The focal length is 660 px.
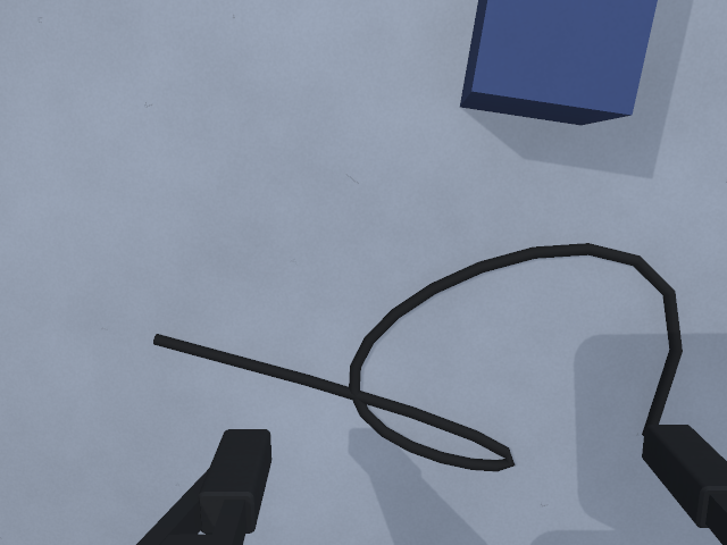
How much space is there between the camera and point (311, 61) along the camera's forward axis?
0.17 metres

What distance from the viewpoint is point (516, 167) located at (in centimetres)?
16.8

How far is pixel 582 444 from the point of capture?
17.9 cm

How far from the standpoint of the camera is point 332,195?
17.3cm

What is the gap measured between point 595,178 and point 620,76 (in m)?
0.05

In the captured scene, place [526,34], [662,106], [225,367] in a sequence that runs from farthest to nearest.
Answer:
[225,367], [662,106], [526,34]

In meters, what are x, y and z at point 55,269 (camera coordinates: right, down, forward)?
(-0.085, -0.001, 0.183)

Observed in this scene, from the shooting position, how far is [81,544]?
0.647 ft

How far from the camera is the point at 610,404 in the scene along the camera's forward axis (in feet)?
0.58

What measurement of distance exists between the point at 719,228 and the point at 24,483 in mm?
205

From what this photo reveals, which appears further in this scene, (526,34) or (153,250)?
(153,250)

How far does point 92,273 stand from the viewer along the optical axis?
18.2cm

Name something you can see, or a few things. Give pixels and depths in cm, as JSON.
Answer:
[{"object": "block", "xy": [558, 58], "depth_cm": 12.4}]

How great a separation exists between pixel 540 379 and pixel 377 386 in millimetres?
43

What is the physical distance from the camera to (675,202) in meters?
0.17

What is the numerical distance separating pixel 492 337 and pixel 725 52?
0.09 m

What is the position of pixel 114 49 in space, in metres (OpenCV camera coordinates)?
(-0.064, -0.058, 0.172)
